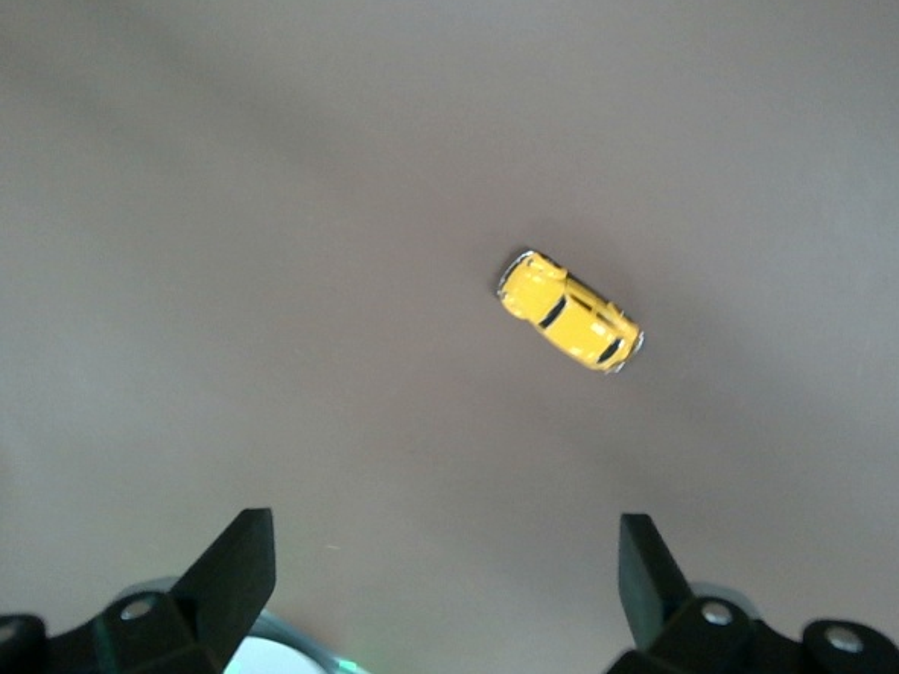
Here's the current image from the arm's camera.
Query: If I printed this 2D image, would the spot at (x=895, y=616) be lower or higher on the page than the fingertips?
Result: lower
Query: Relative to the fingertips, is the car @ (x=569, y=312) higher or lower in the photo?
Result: higher
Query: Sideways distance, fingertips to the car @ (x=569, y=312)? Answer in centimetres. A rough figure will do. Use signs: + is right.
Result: 7
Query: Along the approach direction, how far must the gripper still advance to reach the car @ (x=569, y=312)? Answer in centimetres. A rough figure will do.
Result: 25
